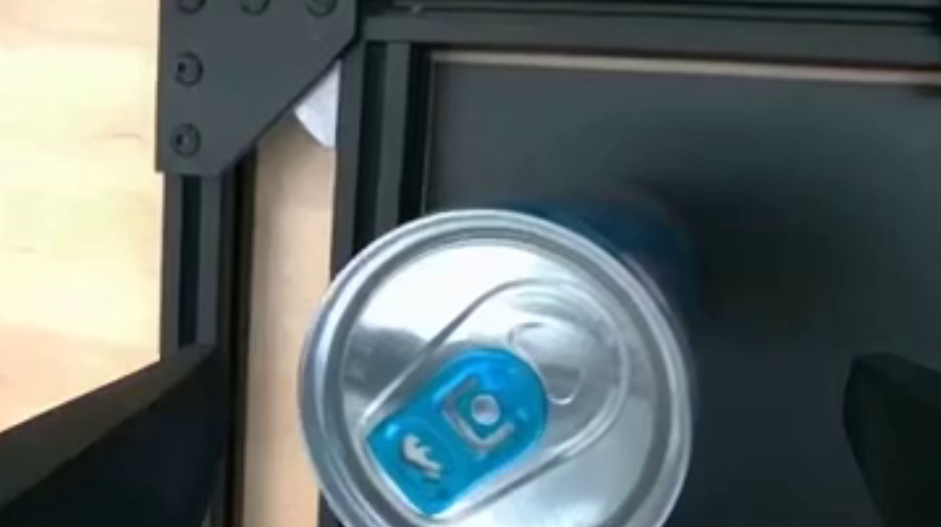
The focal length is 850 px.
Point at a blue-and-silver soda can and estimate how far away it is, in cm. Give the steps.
Position in the image: (496, 360)
Endpoints: (302, 414), (692, 398)
Size in the image = √((692 − 302)² + (414 − 398)²) = 390 px
Real size ≈ 5.1 cm
Depth = focal length × real size ÷ size in the image = 850 × 5.1 ÷ 390 = 11.1 cm
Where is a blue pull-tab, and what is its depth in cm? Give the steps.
Position in the image: (467, 423)
Endpoints: (428, 383), (498, 471)
Size in the image = √((498 − 428)² + (471 − 383)²) = 112 px
Real size ≈ 1.4 cm
Depth = focal length × real size ÷ size in the image = 850 × 1.4 ÷ 112 = 10.6 cm
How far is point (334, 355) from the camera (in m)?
0.113
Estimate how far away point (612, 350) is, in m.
0.102
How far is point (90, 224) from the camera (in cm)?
27.7
